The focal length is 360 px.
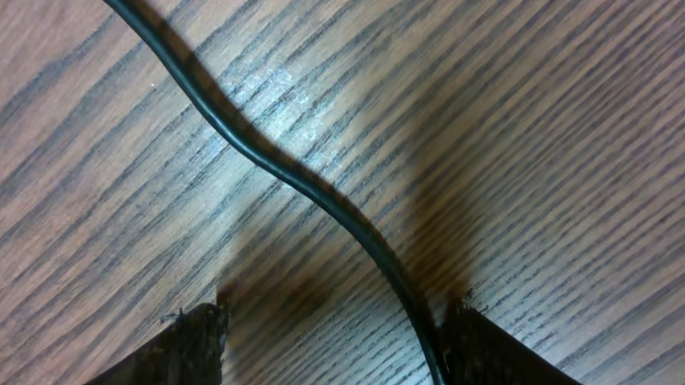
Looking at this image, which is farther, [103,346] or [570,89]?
[103,346]

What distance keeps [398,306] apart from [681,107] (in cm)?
8.3

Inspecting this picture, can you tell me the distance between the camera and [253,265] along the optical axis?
0.098 metres

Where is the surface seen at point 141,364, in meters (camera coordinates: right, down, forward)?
(-0.035, 0.030, 0.061)

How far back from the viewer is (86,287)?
10.4 cm

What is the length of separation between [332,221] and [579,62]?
0.070 metres

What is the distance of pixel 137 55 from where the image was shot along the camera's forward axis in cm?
9.0

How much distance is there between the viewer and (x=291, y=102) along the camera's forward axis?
0.089 m

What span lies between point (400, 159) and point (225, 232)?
0.166 feet

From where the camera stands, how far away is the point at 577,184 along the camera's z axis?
0.288 feet

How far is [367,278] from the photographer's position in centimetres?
9.7

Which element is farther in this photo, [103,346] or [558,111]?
[103,346]

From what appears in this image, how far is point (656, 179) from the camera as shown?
8.6 cm

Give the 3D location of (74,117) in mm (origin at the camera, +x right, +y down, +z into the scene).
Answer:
(-71, -20, 94)

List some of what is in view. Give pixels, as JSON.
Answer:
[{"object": "cable", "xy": [322, 194]}]

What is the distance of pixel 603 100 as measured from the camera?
8.4cm

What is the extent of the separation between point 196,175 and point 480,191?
74mm
